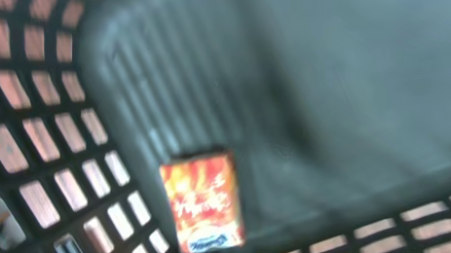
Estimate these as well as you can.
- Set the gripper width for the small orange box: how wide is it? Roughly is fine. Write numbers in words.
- two inches
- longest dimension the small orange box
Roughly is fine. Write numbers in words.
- three inches
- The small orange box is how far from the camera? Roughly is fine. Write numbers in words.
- nine inches
